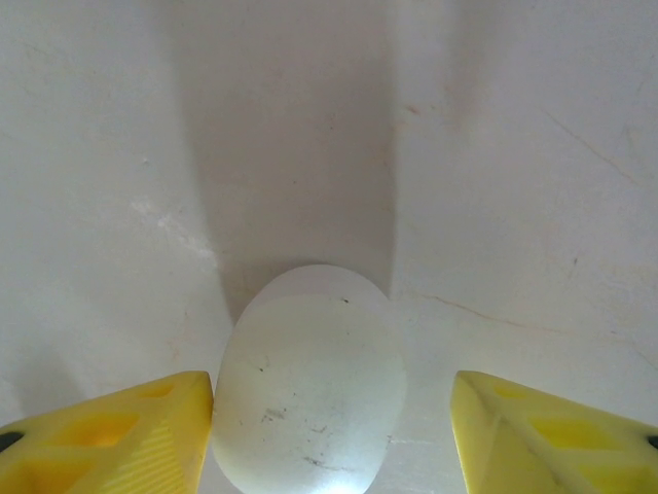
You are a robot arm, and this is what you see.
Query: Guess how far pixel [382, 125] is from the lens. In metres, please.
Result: 0.090m
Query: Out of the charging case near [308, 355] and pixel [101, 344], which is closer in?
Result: The charging case near [308, 355]
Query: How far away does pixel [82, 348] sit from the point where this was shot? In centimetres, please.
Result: 11.8cm
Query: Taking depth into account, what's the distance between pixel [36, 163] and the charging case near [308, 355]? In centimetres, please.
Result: 8.6cm
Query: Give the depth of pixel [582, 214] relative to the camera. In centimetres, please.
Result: 9.1cm
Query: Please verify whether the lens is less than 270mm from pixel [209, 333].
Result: Yes
